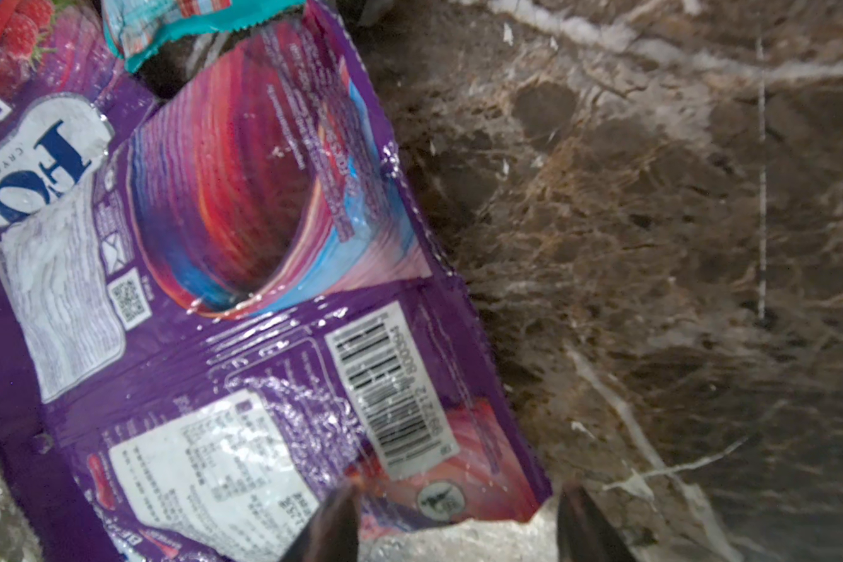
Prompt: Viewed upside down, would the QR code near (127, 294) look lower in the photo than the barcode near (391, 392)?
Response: yes

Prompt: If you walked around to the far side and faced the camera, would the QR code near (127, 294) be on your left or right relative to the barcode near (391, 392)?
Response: right

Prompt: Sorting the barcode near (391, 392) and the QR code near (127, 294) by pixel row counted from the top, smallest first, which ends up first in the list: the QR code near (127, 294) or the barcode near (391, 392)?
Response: the QR code

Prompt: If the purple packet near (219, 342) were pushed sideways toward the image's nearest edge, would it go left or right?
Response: left

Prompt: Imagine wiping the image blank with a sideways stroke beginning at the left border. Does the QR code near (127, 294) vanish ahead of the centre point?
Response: yes

